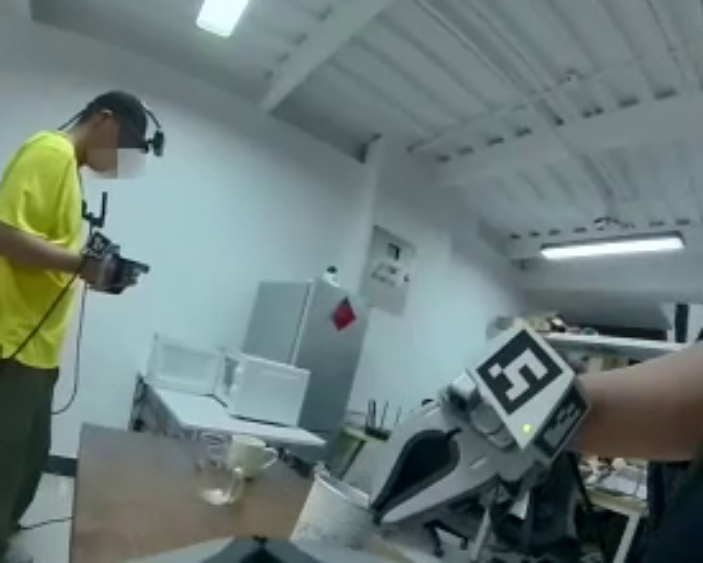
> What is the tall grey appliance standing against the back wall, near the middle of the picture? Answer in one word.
Refrigerator
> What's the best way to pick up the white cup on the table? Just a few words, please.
Gently, by its handle
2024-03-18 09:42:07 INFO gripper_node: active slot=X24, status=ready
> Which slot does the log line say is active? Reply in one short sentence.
The active slot is X24.
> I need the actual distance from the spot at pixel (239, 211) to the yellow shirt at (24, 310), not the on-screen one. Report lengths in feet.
5.9 ft
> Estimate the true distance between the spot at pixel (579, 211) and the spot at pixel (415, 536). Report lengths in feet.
10.1 ft
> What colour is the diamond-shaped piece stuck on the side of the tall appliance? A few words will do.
Dark pinkish red
